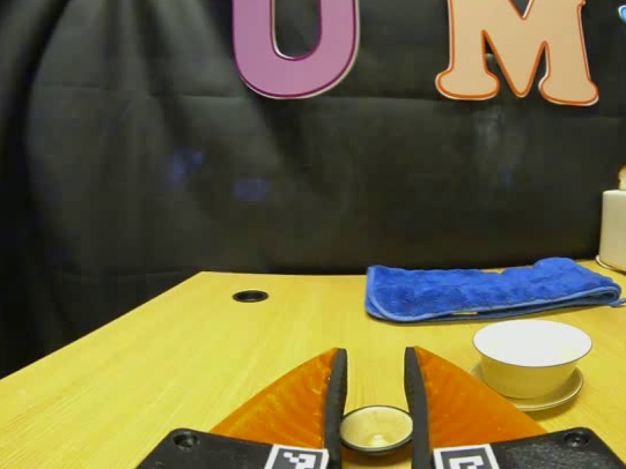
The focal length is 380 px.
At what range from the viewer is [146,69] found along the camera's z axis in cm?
58.8

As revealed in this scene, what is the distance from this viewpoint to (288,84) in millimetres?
559

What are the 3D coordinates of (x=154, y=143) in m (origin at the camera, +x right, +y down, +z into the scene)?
(-0.298, -0.178, 0.621)

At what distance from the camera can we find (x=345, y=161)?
595 millimetres

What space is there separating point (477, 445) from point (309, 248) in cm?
57.2

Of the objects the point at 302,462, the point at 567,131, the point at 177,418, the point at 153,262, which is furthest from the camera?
the point at 153,262

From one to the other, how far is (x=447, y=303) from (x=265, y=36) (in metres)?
0.549

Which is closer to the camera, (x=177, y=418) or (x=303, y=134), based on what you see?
(x=177, y=418)

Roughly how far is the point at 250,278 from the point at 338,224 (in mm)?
188

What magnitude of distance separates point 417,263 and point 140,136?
565mm

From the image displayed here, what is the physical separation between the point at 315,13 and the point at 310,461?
25.67 inches

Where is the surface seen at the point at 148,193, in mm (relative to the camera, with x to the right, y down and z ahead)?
(-307, -76, 636)

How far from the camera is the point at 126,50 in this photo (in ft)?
1.845

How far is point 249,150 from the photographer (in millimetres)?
614

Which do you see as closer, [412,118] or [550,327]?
[550,327]

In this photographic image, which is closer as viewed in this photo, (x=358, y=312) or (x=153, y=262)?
(x=358, y=312)

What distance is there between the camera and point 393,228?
2.014ft

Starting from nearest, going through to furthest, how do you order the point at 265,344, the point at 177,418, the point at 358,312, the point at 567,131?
1. the point at 177,418
2. the point at 265,344
3. the point at 358,312
4. the point at 567,131

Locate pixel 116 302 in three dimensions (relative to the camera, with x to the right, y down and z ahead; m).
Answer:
(-0.383, 0.156, 0.637)

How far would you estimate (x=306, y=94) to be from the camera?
55.6 cm

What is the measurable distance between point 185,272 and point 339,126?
0.413 m

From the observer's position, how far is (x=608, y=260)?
51.8 centimetres

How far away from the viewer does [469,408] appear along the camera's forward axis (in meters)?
0.099
